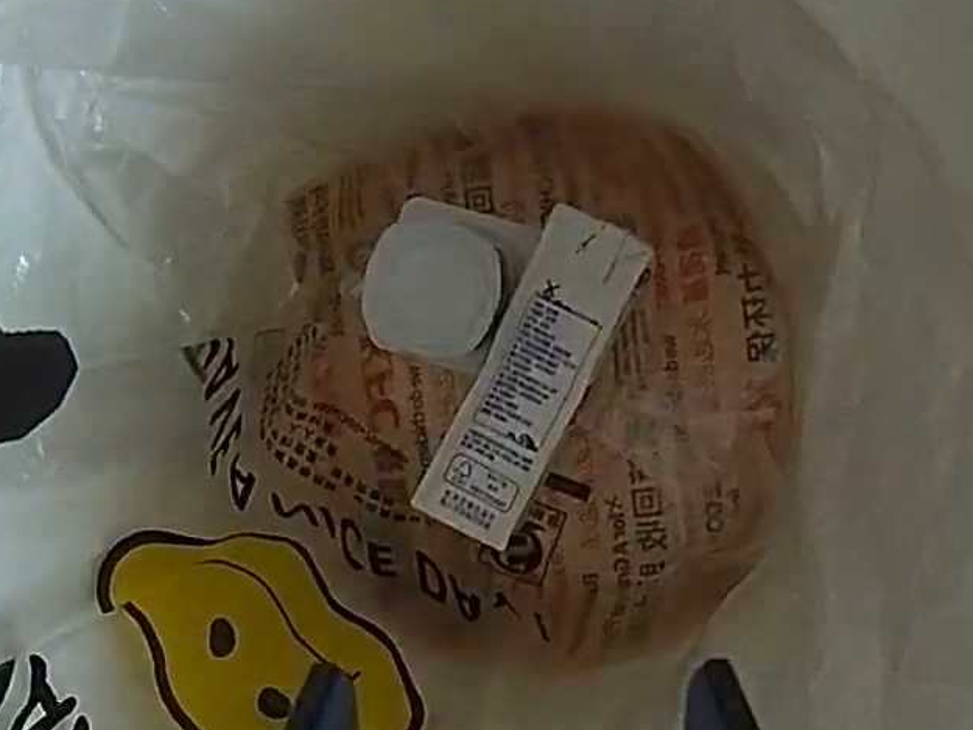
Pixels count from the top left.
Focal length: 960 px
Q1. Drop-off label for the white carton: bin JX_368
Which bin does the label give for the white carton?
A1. Bin JX_368

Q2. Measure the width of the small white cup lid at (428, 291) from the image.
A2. 1.9in

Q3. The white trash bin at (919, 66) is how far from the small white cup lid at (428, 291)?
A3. 9.1in

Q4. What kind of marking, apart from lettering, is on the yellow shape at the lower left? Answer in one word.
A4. Face

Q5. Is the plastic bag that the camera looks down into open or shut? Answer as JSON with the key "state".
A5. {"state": "open"}

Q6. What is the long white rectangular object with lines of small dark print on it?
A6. It looks like a small white carton or box.

